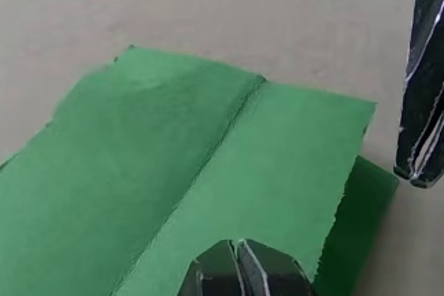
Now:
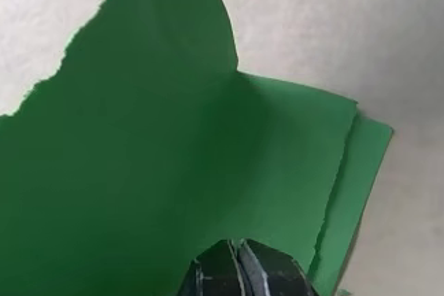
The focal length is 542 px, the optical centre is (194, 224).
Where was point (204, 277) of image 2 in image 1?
on the gripper
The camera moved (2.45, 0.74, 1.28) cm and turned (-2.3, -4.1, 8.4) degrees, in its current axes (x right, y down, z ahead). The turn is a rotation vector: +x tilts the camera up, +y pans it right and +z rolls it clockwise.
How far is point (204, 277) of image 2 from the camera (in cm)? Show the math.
Same point in image 1: it moves with the camera, so can't triangulate
Depth by eye ≈ 7.7 cm
